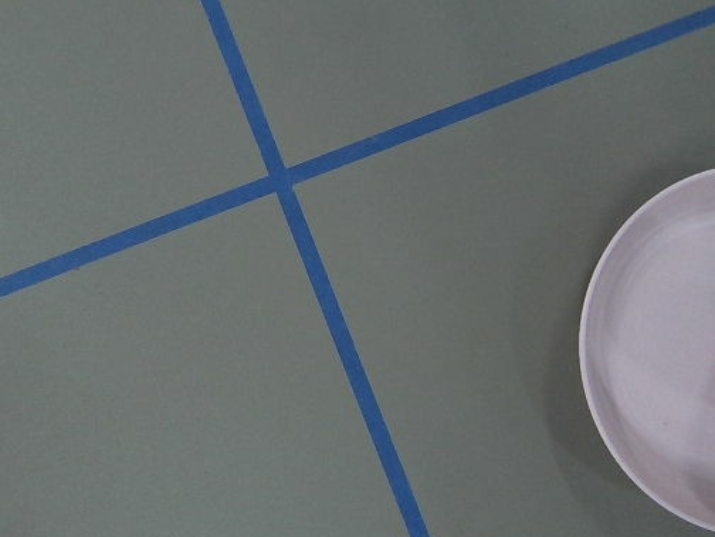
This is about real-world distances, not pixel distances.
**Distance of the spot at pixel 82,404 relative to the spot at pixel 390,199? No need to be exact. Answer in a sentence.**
I get 21 centimetres.

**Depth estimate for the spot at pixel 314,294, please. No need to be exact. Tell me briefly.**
Maybe 37 centimetres.

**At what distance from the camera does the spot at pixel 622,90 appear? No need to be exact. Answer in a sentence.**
The camera is 38 centimetres from the spot at pixel 622,90.

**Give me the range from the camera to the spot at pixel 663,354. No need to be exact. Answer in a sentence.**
It's about 37 centimetres away.

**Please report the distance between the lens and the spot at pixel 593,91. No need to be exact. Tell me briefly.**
Close to 38 centimetres.

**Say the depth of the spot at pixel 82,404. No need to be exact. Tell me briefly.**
Approximately 37 centimetres.

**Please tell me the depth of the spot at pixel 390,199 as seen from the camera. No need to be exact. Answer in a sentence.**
I'd estimate 38 centimetres.

